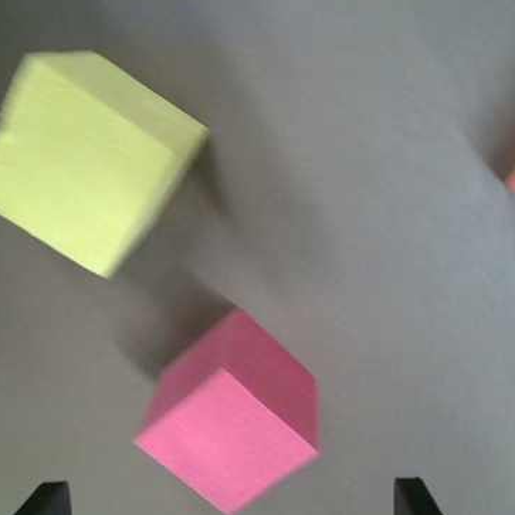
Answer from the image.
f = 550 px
fingertips → the red block at pixel (x=227, y=427): 8 cm
